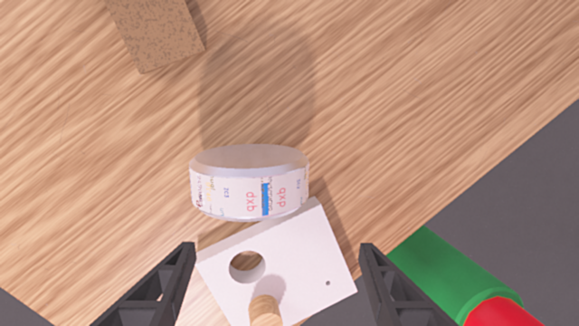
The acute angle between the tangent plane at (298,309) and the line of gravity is 90°.
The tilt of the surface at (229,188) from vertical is 68°.
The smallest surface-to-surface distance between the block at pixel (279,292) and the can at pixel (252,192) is 27 mm.
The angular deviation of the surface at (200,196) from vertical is 34°.
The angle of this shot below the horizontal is 71°.
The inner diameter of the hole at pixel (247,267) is 32 mm.
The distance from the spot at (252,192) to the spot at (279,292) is 138 mm.
